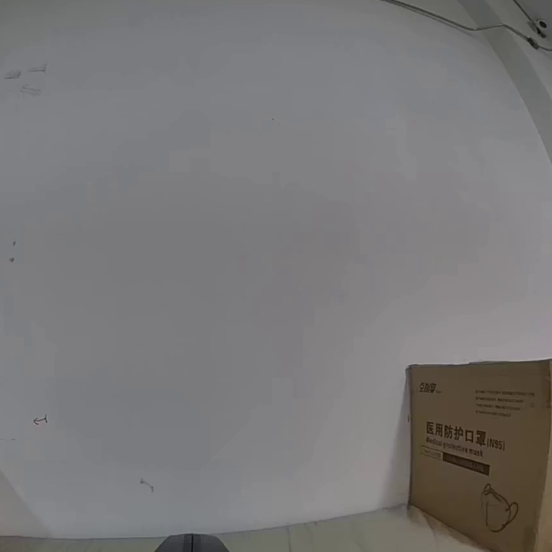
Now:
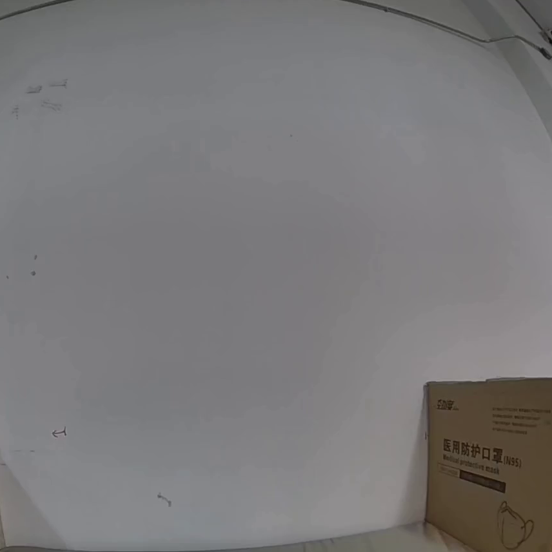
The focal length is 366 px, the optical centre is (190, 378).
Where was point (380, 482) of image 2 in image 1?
[363, 464]
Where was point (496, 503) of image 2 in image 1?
[479, 486]
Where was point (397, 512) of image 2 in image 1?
[381, 494]
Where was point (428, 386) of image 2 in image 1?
[410, 369]
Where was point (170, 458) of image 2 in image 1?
[152, 443]
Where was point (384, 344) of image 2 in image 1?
[366, 326]
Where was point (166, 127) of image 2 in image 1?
[146, 110]
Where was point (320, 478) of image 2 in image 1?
[303, 461]
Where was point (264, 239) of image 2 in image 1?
[245, 222]
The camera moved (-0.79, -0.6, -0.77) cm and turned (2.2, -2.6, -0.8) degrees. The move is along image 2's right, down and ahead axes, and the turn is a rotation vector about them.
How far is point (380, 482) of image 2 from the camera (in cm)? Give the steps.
Match in image 1: (363, 464)
Lens distortion: too large to triangulate
Depth ≈ 110.0 cm
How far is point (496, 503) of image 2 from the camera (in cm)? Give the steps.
Match in image 1: (479, 486)
Lens distortion: too large to triangulate
Depth ≈ 73.2 cm
